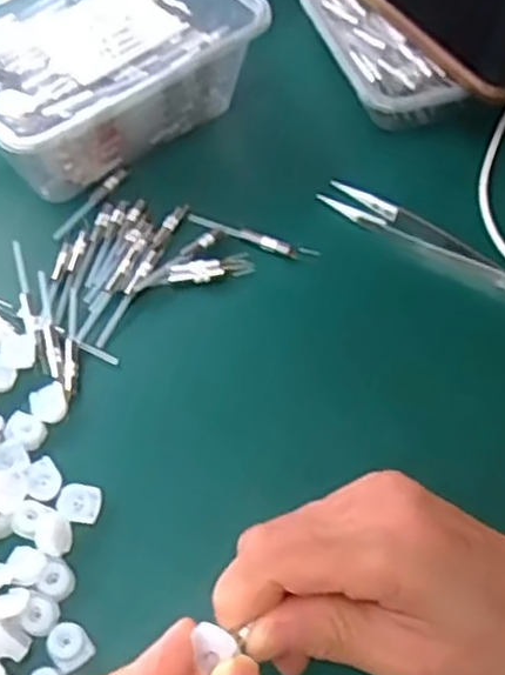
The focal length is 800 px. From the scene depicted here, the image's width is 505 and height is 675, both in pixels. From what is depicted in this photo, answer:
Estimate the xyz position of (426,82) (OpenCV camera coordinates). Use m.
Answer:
(0.097, -0.143, 0.475)

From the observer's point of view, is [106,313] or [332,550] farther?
[106,313]

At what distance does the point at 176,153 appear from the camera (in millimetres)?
493

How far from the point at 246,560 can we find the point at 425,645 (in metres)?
0.061

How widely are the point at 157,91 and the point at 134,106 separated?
1.5 centimetres

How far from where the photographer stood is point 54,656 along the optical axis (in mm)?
306

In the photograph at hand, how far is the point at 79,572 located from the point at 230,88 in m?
0.306

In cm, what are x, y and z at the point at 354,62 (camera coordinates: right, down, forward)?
(5.8, -16.0, 49.1)

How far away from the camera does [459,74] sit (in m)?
0.464

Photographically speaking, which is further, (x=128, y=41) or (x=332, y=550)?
(x=128, y=41)

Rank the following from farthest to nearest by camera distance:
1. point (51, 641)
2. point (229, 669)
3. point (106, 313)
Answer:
1. point (106, 313)
2. point (51, 641)
3. point (229, 669)

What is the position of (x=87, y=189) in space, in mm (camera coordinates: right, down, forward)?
(-95, -84, 456)

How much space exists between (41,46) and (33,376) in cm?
19.1

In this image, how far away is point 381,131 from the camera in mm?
492

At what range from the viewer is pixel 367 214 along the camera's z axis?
1.472 ft

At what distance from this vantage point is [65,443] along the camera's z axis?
14.42 inches

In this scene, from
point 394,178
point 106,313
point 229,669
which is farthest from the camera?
point 394,178

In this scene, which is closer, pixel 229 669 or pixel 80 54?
pixel 229 669

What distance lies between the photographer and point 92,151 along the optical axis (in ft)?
1.447

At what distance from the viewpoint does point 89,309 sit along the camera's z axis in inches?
16.04

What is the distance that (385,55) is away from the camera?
1.602 ft

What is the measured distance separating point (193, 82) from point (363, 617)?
0.314 m

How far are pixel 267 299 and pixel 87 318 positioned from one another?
9.3 centimetres
